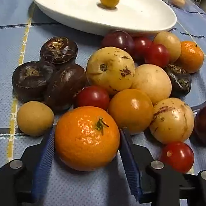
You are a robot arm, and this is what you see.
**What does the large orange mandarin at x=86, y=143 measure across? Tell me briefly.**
Side to side, the width of the large orange mandarin at x=86, y=143 is about 4.2 cm.

